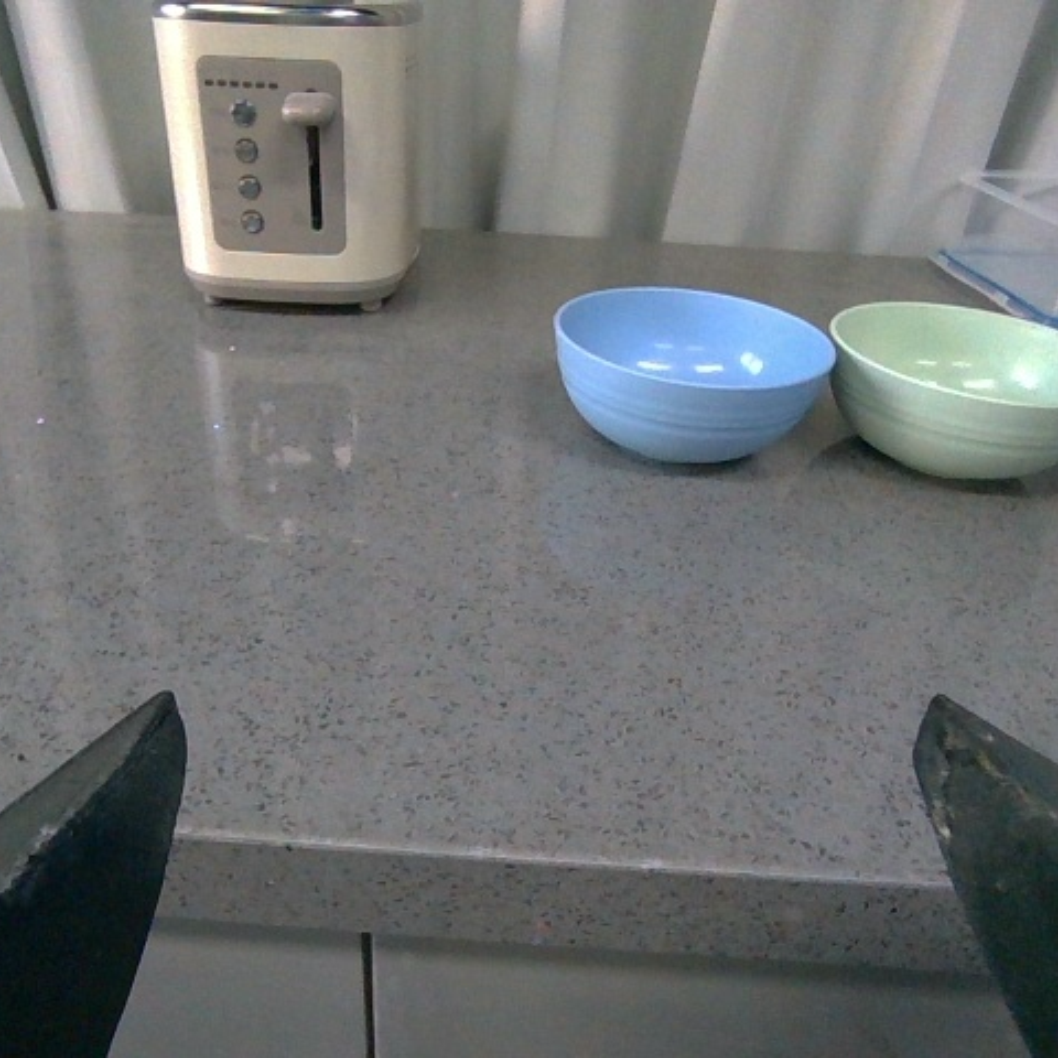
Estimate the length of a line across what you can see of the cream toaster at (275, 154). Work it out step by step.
Physical size ≈ 14.8 cm
Edges: (170, 154), (413, 154)
Apparent size = 413 − 170 = 243 px
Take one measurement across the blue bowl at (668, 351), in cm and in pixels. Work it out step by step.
Physical size ≈ 11.6 cm
Edges: (560, 367), (823, 385)
Apparent size = √((823 − 560)² + (385 − 367)²) = 264 px
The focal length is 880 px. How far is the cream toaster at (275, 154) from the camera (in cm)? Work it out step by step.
Distance = focal length × physical size ÷ apparent size = 880 × 14.8 ÷ 243 = 53.6 cm
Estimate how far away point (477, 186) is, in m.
0.804
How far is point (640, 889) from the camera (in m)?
0.237
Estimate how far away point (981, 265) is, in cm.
71.4
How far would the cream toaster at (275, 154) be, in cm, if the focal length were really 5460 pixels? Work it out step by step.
Distance = focal length × physical size ÷ apparent size = 5460 × 14.8 ÷ 243 = 332.5 cm
